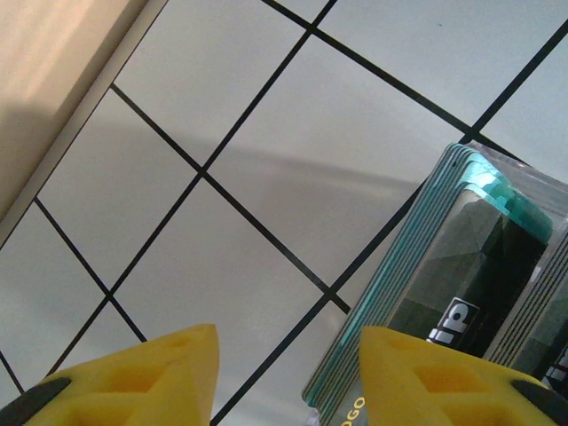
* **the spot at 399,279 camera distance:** 98 mm.
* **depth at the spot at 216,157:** 202 mm.
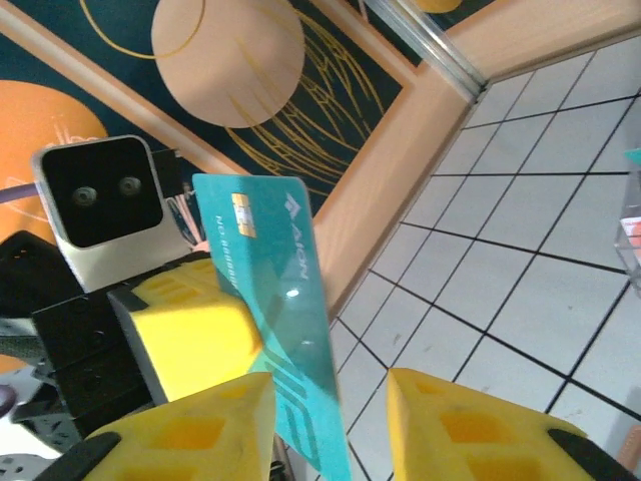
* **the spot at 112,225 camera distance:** 169 mm.
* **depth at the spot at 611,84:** 457 mm.
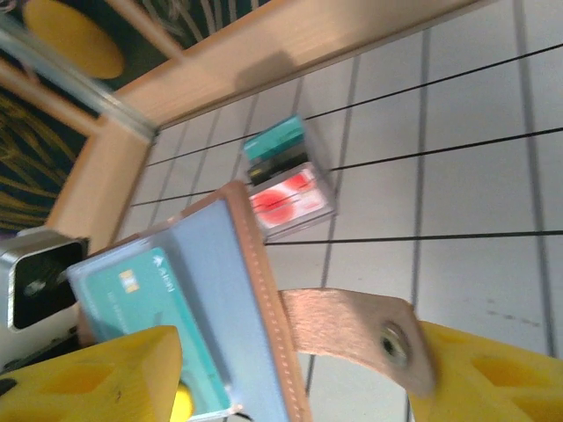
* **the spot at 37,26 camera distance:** 655 mm.
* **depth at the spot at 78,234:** 740 mm.
